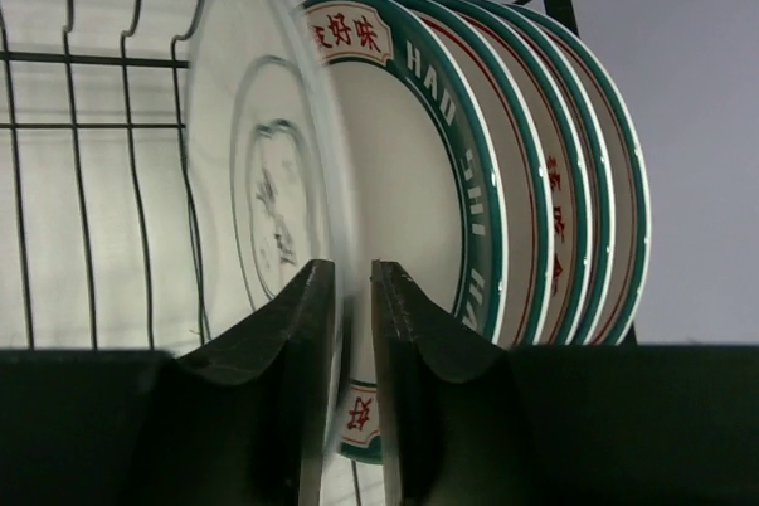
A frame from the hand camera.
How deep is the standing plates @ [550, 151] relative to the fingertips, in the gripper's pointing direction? 0.040 meters.
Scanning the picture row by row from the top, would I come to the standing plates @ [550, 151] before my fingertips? Yes.
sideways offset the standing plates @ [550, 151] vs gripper 0.066 meters right.
